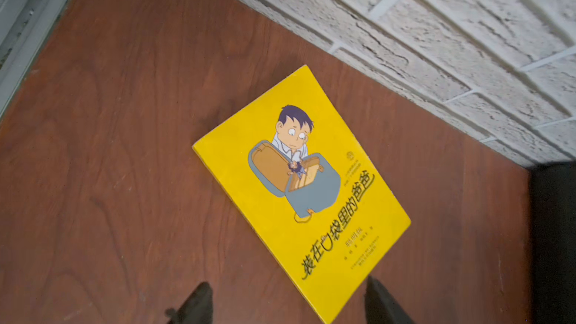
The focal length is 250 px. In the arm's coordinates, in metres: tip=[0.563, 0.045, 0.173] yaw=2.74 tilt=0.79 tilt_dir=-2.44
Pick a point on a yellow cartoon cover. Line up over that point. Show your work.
Yellow cartoon cover: pixel (285, 157)
Going straight down, the gripper lands at: (225, 237)
Error right in the image: about 0.055 m
Error up in the image: about 0.072 m
Image right, in the arm's axes = (cos(yaw), sin(yaw)) = (cos(2.74), sin(2.74)) = (-0.920, 0.391)
Image up, in the arm's axes = (-sin(yaw), cos(yaw)) = (-0.391, -0.920)
Move = error right * image right + error up * image up = 0.055 * (-0.920, 0.391) + 0.072 * (-0.391, -0.920) = (-0.079, -0.045) m
Goal = tip + move = (0.563, 0.045) + (-0.079, -0.045) = (0.484, 0.000) m
Distance to move = sqrt((-0.079)^2 + (-0.045)^2) = 0.091 m
Lined up before the move (within 0.02 m)? 0.091 >= 0.02, so no
